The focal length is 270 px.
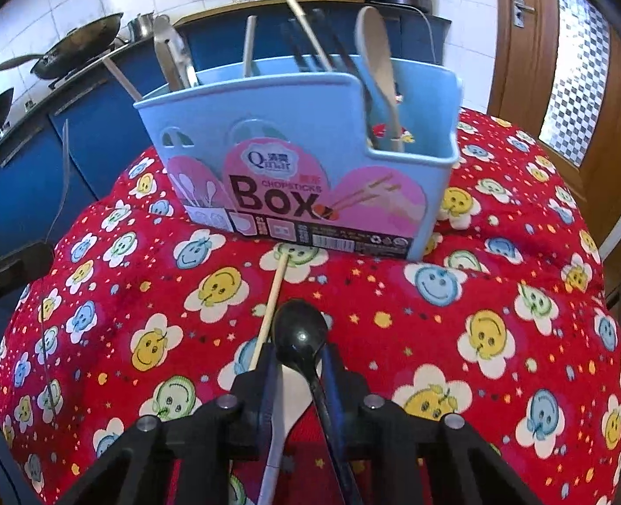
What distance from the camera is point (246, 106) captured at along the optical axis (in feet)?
0.358

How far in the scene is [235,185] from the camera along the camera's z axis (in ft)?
0.494

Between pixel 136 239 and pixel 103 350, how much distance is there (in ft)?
0.332

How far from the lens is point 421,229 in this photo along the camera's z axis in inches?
5.63

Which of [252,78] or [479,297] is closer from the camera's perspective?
[252,78]

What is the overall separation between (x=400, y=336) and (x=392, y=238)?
0.187 feet

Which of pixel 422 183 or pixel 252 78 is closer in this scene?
pixel 252 78

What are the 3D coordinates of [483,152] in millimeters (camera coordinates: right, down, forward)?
(190, -115, 238)

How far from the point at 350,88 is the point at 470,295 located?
0.405 feet

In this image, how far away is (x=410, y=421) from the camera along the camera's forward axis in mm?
65

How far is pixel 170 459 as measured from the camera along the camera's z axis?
2.07 inches

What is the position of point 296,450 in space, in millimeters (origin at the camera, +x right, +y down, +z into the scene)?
(-5, 86, 94)

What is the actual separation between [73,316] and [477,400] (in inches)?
11.25

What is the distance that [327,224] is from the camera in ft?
0.514

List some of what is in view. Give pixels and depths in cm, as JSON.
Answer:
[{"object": "white spoon", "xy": [286, 399], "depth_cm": 10.9}, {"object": "red smiley tablecloth", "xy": [450, 329], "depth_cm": 12.4}, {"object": "chopstick", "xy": [271, 303], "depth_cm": 14.6}, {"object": "black spoon", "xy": [301, 329], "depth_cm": 12.1}, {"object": "blue utensil box", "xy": [297, 154], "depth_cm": 12.4}]

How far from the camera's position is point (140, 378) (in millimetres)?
122

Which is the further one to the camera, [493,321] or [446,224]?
[446,224]

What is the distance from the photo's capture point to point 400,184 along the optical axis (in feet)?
0.402
